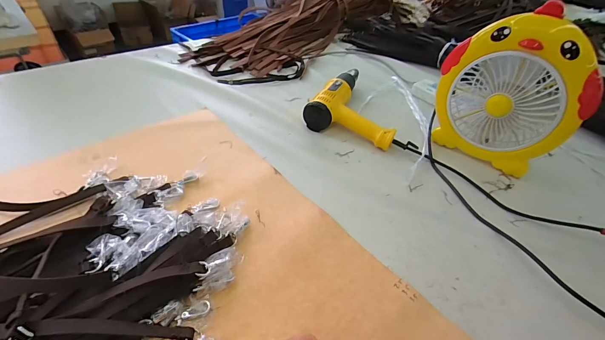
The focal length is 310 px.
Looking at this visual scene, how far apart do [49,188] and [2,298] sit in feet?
0.743

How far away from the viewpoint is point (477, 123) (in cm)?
61.6

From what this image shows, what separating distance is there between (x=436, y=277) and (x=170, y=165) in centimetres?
50.0

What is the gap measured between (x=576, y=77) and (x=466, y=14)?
1.010 meters

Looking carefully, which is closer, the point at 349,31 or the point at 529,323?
the point at 529,323

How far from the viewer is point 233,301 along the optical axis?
15.52 inches

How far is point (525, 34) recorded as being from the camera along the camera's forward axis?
499 mm

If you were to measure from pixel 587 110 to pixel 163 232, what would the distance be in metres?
0.670

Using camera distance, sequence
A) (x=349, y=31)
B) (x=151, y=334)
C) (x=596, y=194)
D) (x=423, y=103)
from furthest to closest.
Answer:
1. (x=349, y=31)
2. (x=423, y=103)
3. (x=596, y=194)
4. (x=151, y=334)

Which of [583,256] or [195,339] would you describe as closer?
[195,339]

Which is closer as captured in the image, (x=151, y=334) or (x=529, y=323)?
(x=151, y=334)

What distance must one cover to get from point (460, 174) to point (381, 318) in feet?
1.133

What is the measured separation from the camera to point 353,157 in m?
0.626

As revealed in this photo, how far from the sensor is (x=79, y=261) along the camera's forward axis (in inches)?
15.79

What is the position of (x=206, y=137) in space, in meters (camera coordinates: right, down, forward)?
(-0.207, -0.071, 0.658)

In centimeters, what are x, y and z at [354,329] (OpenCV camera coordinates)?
(6.4, 19.7, 37.9)

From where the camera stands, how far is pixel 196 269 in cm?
39.0

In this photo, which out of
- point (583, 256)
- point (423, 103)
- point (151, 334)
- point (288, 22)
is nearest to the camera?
point (151, 334)

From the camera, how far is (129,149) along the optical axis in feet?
2.017

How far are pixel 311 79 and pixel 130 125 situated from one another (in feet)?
1.588

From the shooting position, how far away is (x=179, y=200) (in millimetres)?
516

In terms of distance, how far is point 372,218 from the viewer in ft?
1.708

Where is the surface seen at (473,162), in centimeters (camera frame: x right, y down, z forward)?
(34.8, -1.5, 62.5)
